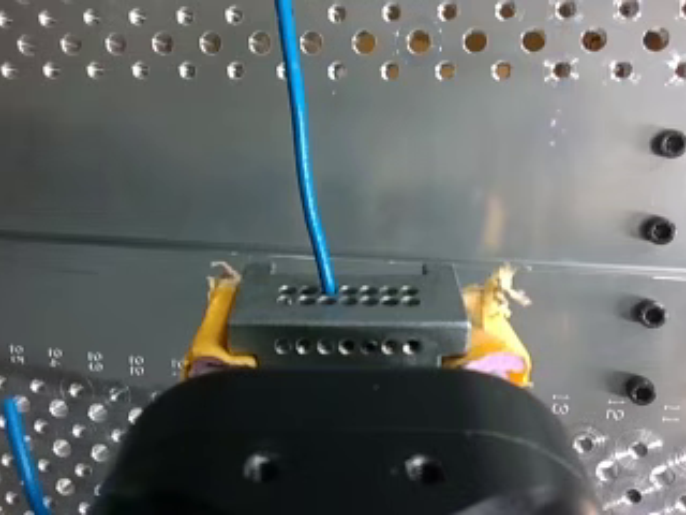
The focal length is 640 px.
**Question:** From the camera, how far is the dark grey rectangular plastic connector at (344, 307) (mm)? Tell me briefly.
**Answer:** The dark grey rectangular plastic connector at (344, 307) sits about 122 millimetres away.

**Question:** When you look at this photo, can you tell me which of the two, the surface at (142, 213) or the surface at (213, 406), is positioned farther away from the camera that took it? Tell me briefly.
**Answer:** The surface at (142, 213) sits farther back.

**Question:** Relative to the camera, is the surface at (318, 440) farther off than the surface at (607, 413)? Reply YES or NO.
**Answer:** NO

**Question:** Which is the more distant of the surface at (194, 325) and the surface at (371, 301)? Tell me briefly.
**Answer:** The more distant is the surface at (194, 325).

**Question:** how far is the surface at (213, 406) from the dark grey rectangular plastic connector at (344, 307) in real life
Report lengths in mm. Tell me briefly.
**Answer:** That's roughly 43 millimetres.

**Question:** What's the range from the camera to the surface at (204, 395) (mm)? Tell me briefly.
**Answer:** 85 millimetres or so.

